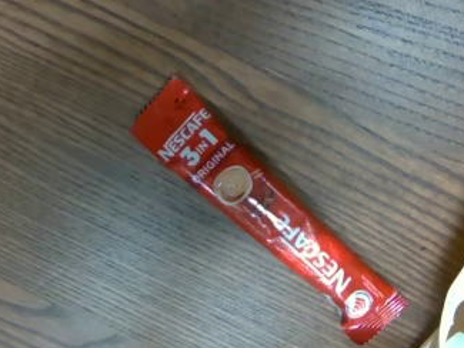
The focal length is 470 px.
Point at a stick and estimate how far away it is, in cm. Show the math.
Pixel: (261, 214)
Edge pixels: (151, 100), (383, 330)
Apparent span = sqrt((383 - 151)^2 + (330 - 100)^2) = 327 px
Actual span ≈ 15.7 cm
Depth = focal length * actual span / apparent span = 470 * 15.7 / 327 = 22.6 cm
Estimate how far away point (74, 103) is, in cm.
21.8
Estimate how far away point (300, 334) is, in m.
0.243
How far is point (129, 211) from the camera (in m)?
0.231
